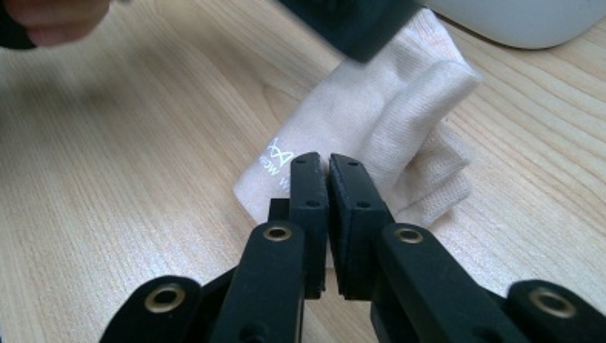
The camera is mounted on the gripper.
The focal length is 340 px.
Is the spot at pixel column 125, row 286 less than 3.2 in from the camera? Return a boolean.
false

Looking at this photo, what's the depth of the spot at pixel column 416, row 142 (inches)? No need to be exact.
Roughly 3 in from the viewpoint.

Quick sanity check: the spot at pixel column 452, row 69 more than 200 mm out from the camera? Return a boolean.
false

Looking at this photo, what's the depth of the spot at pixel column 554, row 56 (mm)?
Somewhere near 155 mm.

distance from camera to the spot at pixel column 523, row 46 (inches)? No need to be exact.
The spot at pixel column 523, row 46 sits about 6 in away.

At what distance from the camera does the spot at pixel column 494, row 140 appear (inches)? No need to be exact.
It's 5 in away.

